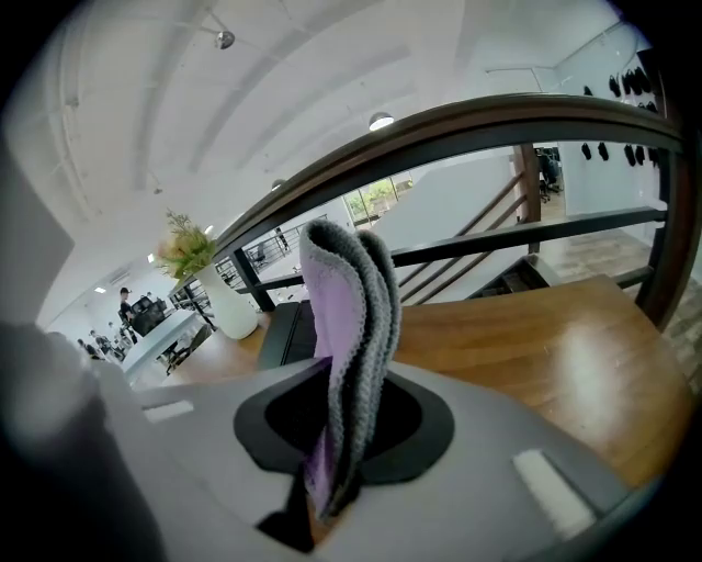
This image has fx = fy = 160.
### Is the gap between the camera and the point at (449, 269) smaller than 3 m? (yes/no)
yes

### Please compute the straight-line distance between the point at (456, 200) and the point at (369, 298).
1.90 m

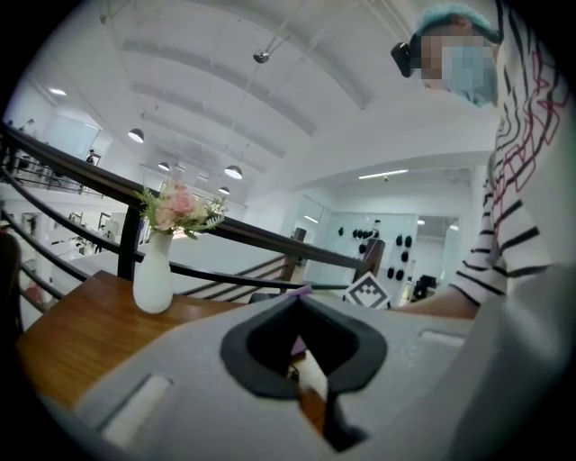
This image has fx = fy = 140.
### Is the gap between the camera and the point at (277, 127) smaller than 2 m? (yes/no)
no

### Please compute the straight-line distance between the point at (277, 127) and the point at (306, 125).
0.81 m

